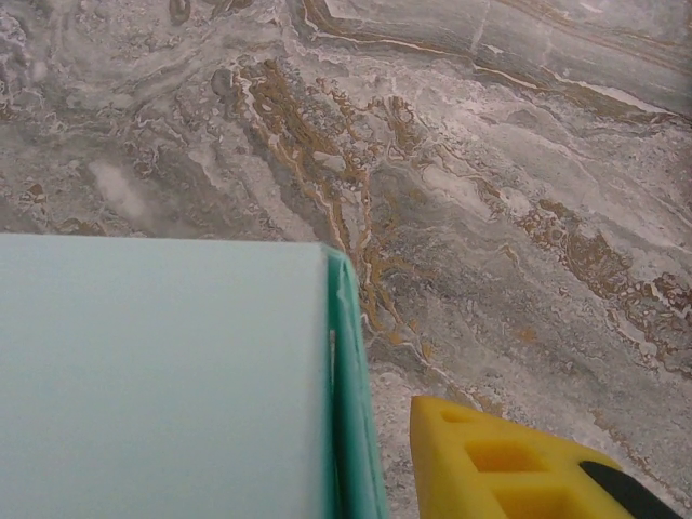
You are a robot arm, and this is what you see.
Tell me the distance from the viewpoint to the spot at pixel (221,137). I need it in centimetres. About 19.9 cm
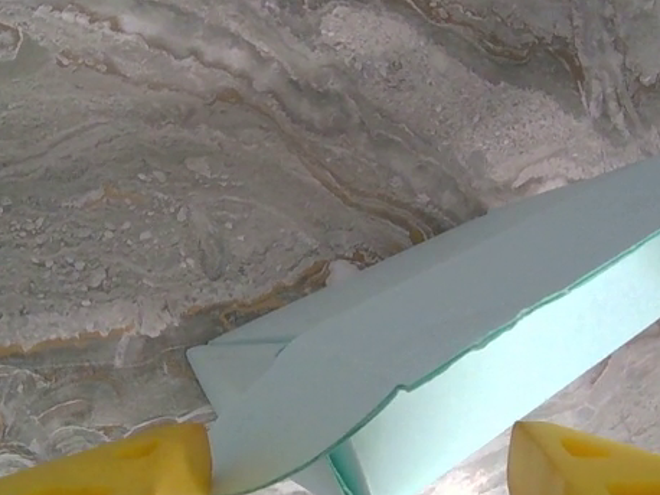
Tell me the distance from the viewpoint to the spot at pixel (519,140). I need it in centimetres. About 29.6 cm
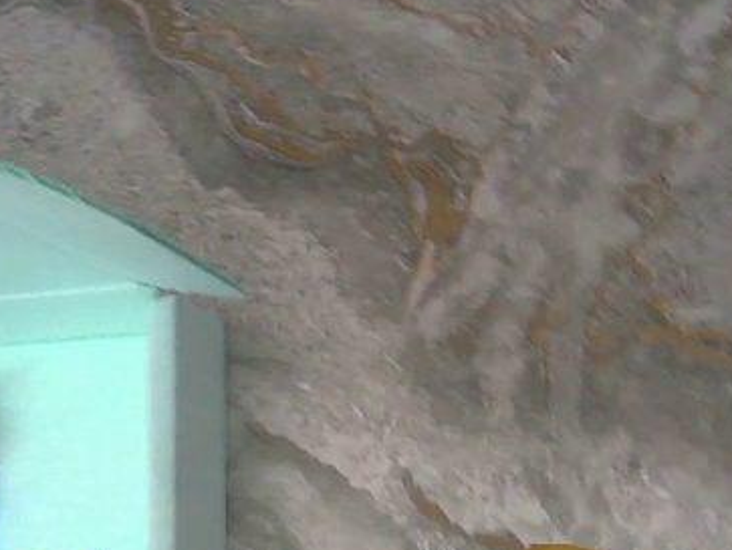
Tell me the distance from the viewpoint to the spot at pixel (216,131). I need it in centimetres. About 21.9 cm
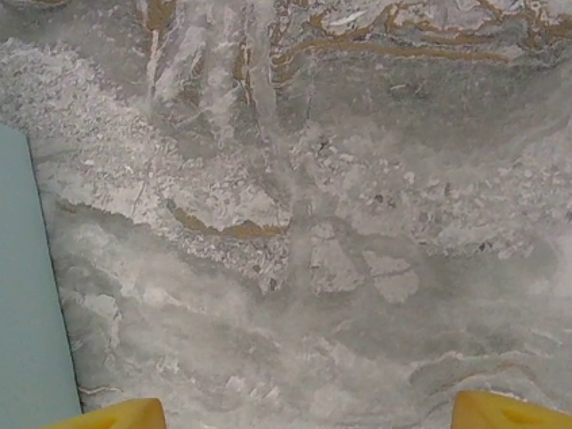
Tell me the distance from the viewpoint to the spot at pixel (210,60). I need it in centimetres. About 16.7 cm
